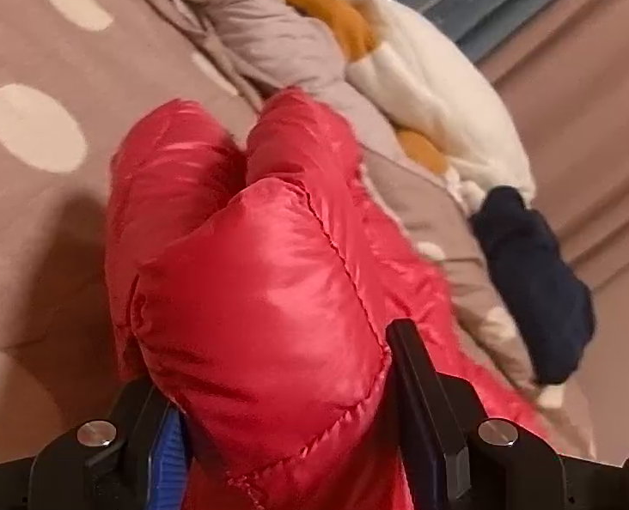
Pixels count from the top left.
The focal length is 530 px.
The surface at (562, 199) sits 145.7 cm from the camera.
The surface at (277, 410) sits 9.7 cm from the camera.
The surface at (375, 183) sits 60.4 cm from the camera.
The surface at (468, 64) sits 84.4 cm from the camera.
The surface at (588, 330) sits 81.6 cm from the camera.
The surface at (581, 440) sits 80.7 cm from the camera.
